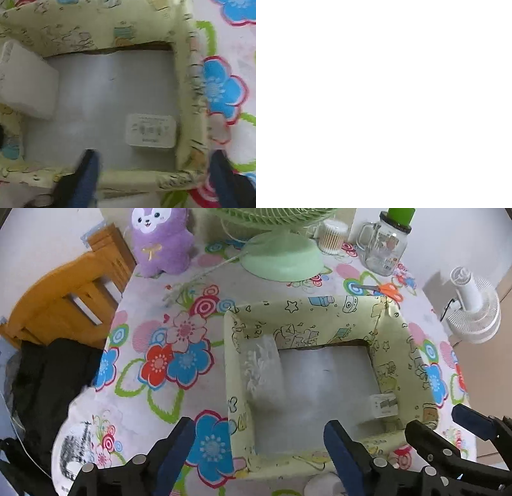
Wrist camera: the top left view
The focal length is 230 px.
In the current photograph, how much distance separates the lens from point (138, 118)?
0.623ft

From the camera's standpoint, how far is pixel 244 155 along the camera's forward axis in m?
0.214

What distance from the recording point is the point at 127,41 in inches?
9.39

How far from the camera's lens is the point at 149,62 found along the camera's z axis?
0.254 meters

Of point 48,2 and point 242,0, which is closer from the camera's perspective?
point 48,2

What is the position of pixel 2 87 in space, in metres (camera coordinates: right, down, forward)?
(-0.112, -0.013, 0.186)

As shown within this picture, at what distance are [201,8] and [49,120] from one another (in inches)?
9.29

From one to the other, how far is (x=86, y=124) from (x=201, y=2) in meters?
0.214

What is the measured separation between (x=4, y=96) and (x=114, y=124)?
0.113m

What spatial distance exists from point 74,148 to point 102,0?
0.492 ft

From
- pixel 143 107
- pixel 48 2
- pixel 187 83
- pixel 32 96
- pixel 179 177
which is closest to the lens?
pixel 179 177

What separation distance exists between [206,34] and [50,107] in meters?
0.202

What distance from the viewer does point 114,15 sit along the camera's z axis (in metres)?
0.202

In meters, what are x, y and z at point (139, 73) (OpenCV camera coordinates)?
(0.012, -0.034, 0.252)

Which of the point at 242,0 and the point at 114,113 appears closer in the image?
the point at 114,113

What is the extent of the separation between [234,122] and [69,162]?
0.587ft

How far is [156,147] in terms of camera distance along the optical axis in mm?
183

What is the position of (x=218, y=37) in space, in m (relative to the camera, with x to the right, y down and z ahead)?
(0.109, -0.082, 0.260)

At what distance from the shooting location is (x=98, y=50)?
268 millimetres

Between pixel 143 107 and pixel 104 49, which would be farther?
pixel 104 49

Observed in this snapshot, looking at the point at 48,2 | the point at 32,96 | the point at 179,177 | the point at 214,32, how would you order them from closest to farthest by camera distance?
1. the point at 179,177
2. the point at 48,2
3. the point at 32,96
4. the point at 214,32

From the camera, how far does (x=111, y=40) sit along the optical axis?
0.237 meters

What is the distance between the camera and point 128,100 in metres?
0.245
